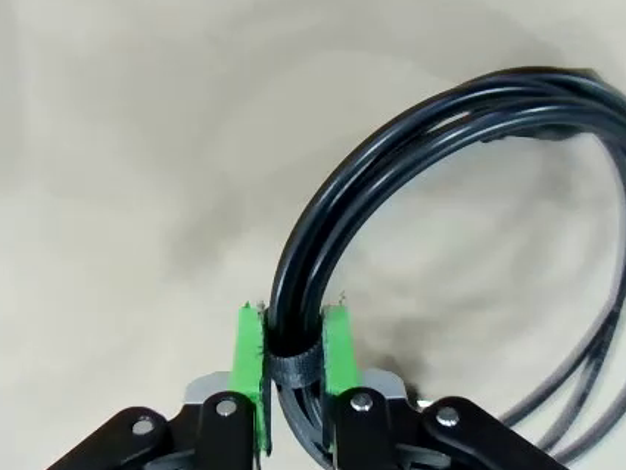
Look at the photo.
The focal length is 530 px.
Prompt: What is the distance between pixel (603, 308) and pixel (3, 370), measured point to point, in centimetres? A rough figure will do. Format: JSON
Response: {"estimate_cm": 28}

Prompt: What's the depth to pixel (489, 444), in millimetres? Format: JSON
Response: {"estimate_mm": 93}

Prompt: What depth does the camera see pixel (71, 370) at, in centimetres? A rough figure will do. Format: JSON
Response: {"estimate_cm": 22}

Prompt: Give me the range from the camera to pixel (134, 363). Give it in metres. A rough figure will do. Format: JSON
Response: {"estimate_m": 0.22}

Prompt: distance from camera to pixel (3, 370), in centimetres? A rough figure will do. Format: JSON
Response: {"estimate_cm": 22}

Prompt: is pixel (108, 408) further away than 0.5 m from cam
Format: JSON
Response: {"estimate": false}

